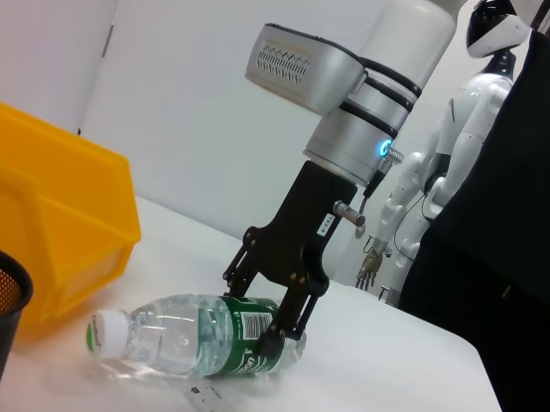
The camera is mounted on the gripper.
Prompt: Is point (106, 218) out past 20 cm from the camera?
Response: yes

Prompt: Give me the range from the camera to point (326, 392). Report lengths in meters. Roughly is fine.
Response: Looks like 0.52 m.

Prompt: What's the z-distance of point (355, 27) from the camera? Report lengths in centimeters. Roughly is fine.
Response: Around 76 cm.

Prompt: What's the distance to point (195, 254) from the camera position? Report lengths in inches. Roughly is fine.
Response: Somewhere near 28 in.

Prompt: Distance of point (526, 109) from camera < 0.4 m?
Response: no

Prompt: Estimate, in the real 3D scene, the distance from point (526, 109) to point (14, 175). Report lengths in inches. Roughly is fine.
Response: My estimate is 29 in.

